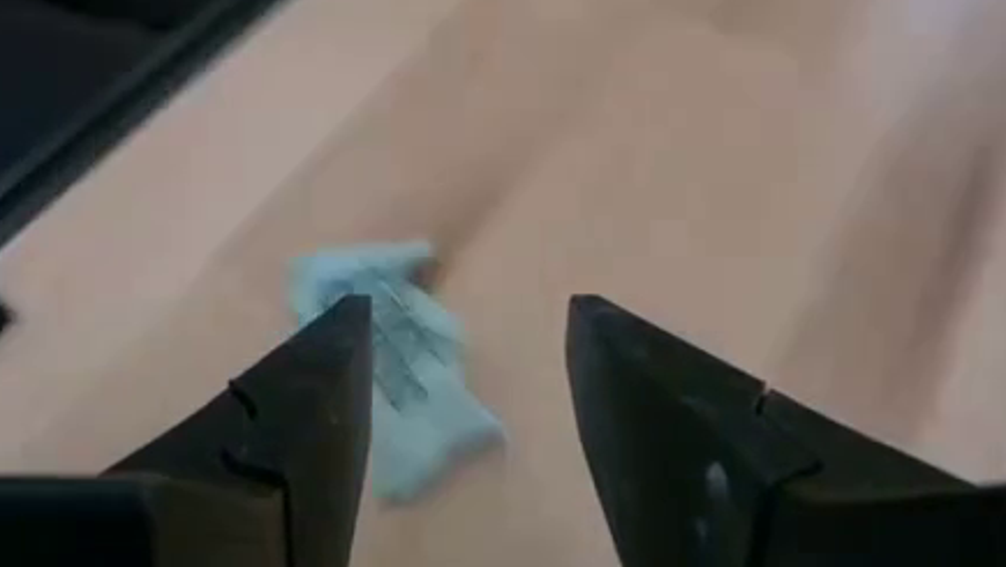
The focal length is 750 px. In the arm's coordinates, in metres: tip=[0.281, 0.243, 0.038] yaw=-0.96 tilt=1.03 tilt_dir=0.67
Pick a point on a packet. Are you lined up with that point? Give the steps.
Packet: at (396, 362)
Spot straight below the gripper: (473, 436)
Gap right in the picture ≈ -0.014 m
Gap up in the picture ≈ 0.015 m
Picture right, in the arm's axes = (cos(yaw), sin(yaw)) = (cos(-0.96), sin(-0.96)) = (0.574, -0.819)
Picture up, in the arm's axes = (-sin(yaw), cos(yaw)) = (0.819, 0.574)
Move = gap right · picture right + gap up · picture up = -0.014 · (0.574, -0.819) + 0.015 · (0.819, 0.574) = (0.004, 0.020) m
Target = tip + move = (0.281, 0.243) + (0.004, 0.020) = (0.285, 0.263) m
Length of the move = √(0.004² + 0.020²) = 0.02040 m
Lined up (within 0.02 m)? 0.02040 ≥ 0.02, so no
